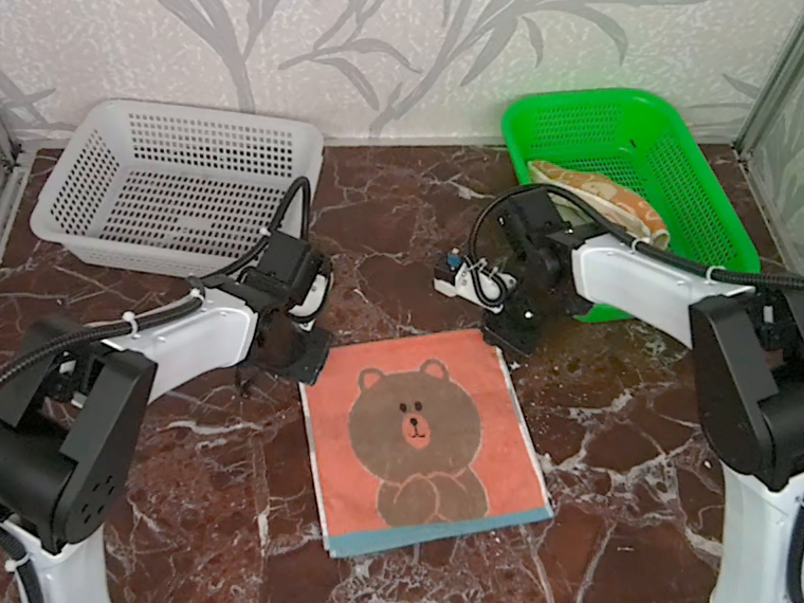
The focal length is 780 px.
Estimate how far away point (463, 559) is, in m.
0.84
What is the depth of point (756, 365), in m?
0.55
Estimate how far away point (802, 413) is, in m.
0.55
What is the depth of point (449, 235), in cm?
113.9
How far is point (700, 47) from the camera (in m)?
1.15
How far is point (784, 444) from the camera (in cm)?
55.3
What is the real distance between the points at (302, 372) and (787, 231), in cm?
80.6
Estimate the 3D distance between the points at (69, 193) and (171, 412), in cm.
34.5
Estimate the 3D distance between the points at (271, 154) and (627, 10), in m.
0.55
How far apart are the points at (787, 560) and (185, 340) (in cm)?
49.0
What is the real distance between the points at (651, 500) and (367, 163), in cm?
61.2
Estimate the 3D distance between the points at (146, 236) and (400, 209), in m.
0.37
